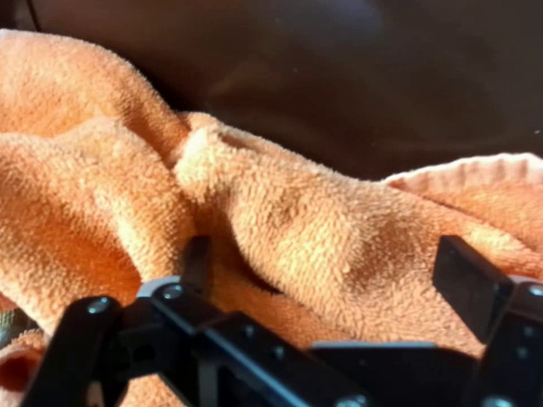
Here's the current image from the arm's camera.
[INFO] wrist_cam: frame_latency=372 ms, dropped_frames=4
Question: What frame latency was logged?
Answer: 372 ms

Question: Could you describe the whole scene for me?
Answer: A fuzzy orange towel lies bunched up across the middle of the view, with a dark, slightly shiny surface behind it. Black gripper parts with visible screws fill the bottom of the picture, and a small patch of something greenish shows at the lower left edge.

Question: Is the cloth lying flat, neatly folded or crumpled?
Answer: It is crumpled, with loose folds and creases.

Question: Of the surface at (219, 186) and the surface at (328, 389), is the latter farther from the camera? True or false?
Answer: False

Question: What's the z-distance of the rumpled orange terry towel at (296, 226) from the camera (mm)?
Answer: 157 mm

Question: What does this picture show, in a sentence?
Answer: It shows a black gripper over a rumpled orange towel that lies against a dark, glossy surface.

